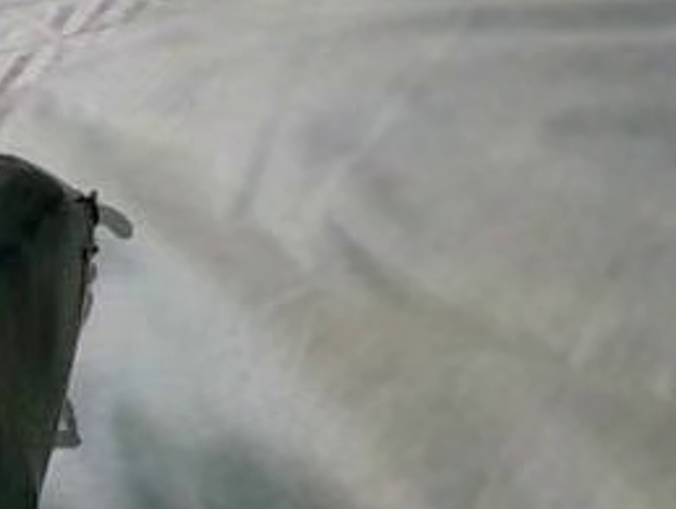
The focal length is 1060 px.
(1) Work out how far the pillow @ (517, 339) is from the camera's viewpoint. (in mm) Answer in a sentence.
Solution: Along the camera's viewing axis, the pillow @ (517, 339) is 203 millimeters out.
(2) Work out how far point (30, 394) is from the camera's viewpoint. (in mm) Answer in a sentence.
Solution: Along the camera's viewing axis, point (30, 394) is 89 millimeters out.
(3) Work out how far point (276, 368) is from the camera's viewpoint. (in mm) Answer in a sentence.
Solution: Along the camera's viewing axis, point (276, 368) is 203 millimeters out.
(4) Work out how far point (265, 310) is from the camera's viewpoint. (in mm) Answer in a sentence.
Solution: Along the camera's viewing axis, point (265, 310) is 213 millimeters out.
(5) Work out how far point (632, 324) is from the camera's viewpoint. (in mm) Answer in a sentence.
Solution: Along the camera's viewing axis, point (632, 324) is 208 millimeters out.
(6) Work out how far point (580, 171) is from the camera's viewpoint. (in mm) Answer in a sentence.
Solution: Along the camera's viewing axis, point (580, 171) is 244 millimeters out.
